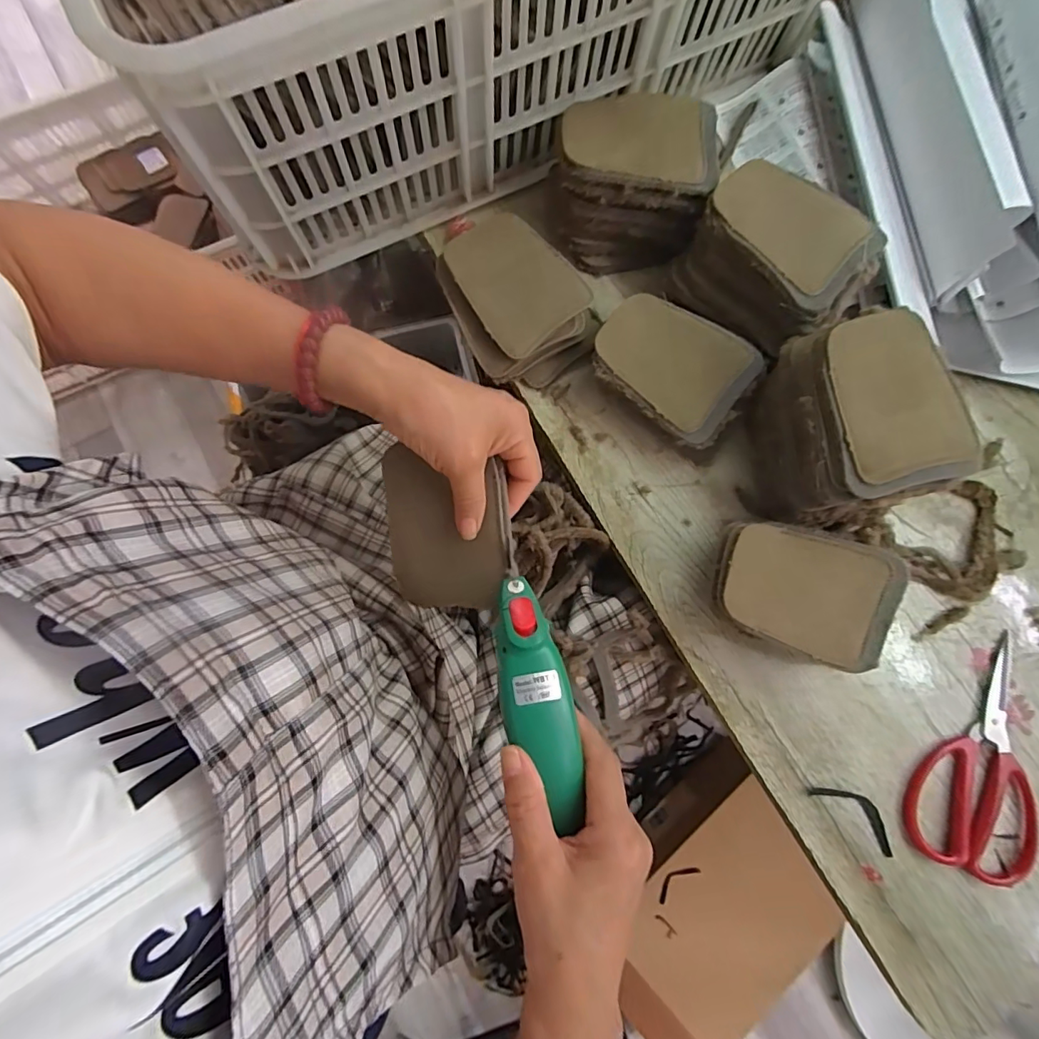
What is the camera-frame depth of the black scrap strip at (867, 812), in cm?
40.0
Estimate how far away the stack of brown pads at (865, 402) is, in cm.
40.1
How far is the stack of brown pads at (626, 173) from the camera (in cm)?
44.1
